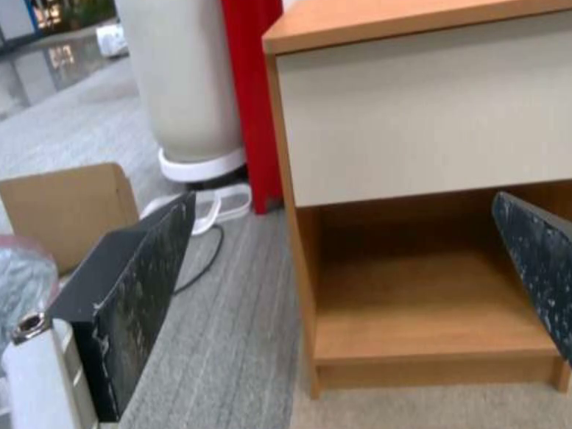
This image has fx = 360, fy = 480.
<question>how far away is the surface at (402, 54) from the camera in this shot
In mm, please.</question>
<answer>373</answer>
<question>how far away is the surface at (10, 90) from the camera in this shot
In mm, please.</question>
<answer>3281</answer>
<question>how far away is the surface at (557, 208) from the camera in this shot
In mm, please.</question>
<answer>495</answer>
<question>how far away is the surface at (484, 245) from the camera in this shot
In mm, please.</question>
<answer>683</answer>
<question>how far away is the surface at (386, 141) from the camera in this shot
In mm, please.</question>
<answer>417</answer>
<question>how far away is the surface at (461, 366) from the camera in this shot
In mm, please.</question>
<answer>547</answer>
